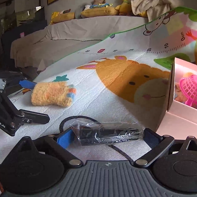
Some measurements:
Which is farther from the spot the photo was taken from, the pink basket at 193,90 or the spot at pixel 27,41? The more distant is the spot at pixel 27,41.
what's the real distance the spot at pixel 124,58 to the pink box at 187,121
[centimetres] Just about 31.9 cm.
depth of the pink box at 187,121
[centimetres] Its depth is about 9.7 cm.
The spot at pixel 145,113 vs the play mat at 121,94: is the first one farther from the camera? no
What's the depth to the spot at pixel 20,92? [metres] 0.253 m from the camera.
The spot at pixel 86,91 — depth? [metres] It's 0.233 m away.
